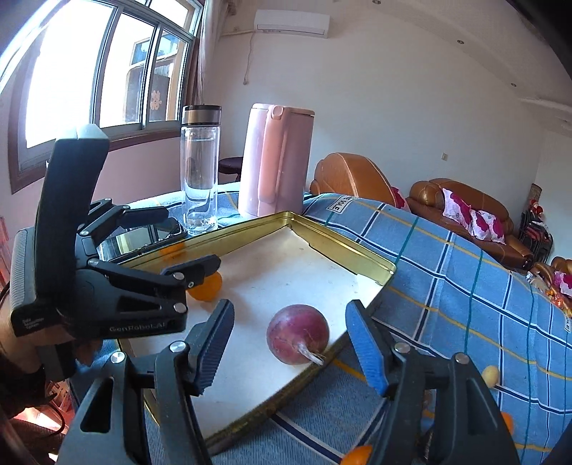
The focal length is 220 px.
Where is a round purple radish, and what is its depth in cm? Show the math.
Location: (299, 331)
Endpoints: (266, 334), (329, 334)
Size in the image = 329 - 266 = 63 px
Actual size ≈ 4.8 cm
Depth = focal length * actual size / size in the image = 220 * 4.8 / 63 = 16.8 cm
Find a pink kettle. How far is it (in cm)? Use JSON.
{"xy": [279, 133], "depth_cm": 28.6}
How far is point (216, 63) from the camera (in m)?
1.72
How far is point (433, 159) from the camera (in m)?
2.13
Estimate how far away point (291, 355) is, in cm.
14.8
